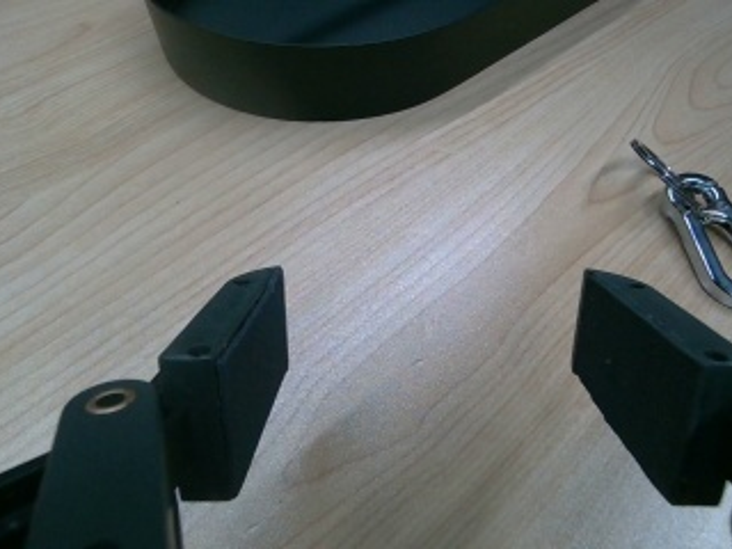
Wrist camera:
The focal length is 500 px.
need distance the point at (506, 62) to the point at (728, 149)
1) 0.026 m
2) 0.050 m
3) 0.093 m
3
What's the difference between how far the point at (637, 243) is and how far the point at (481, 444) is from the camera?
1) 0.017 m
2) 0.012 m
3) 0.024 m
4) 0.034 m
4
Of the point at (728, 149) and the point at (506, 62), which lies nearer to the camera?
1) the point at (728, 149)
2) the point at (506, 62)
1
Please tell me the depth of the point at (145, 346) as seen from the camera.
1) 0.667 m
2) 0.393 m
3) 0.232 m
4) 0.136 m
4
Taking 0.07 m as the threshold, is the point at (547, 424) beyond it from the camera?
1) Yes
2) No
1
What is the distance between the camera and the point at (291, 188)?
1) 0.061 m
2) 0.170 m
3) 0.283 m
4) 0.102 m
2
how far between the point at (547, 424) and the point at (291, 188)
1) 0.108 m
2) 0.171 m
1
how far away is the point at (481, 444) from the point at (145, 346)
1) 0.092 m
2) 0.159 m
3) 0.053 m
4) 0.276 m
1
